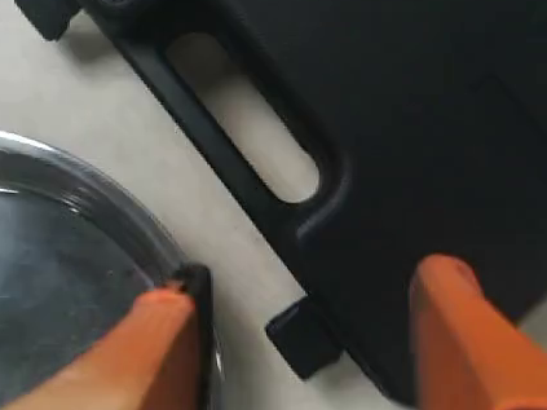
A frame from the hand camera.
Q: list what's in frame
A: A black plastic item with a handle slot, part of a round metal dish, two orange gripper fingers and a pale surface.
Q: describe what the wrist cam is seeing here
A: The camera looks down at a pale surface with a black plastic item that has a slotted handle and blocky tabs along its edge. A shiny round metal dish is partly in view on the left. Two blurry orange gripper fingers reach in from the bottom.
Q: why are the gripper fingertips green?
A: They're orange, not green.
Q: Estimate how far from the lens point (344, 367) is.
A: about 11.8 inches
